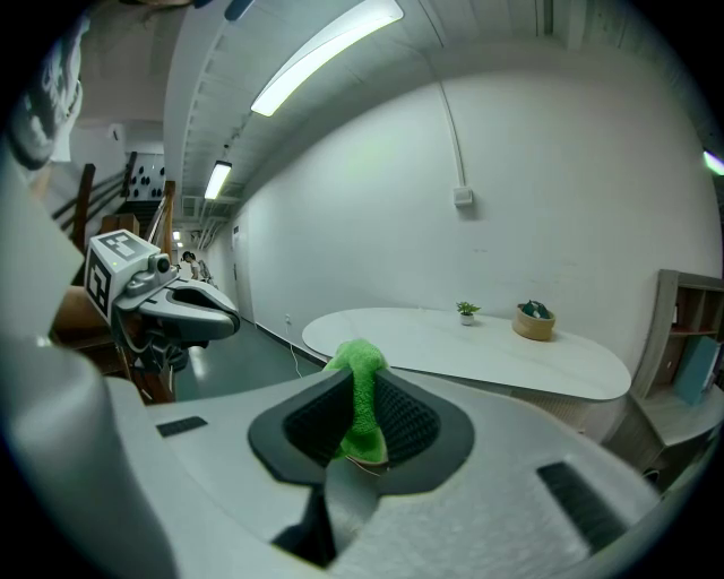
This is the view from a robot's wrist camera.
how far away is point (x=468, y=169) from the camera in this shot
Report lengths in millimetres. about 683mm
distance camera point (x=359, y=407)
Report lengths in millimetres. about 98mm
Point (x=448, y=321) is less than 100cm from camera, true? yes
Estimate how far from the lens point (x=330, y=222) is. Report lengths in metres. about 1.29m
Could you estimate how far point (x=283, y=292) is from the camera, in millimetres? about 1867mm
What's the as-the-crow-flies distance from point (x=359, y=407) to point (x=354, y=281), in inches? about 44in
